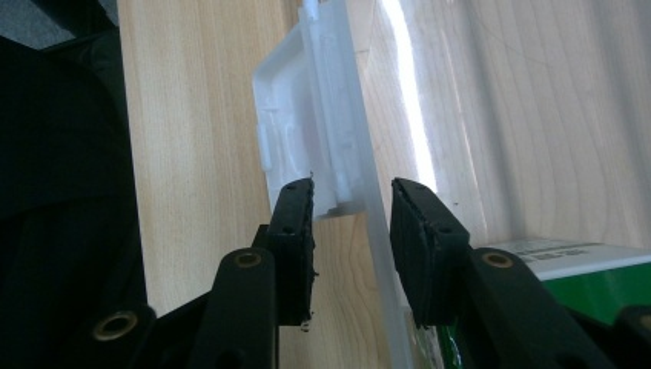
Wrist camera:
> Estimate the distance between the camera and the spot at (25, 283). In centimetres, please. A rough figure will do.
Approximately 20 centimeters
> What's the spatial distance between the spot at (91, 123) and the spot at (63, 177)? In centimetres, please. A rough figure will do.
Approximately 5 centimeters
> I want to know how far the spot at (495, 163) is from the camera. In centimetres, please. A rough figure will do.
Approximately 18 centimeters
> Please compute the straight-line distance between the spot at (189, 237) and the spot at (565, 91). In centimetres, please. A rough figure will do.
Approximately 23 centimeters
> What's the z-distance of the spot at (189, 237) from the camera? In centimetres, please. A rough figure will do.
Approximately 19 centimeters
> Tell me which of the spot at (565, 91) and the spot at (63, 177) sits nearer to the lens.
The spot at (565, 91)
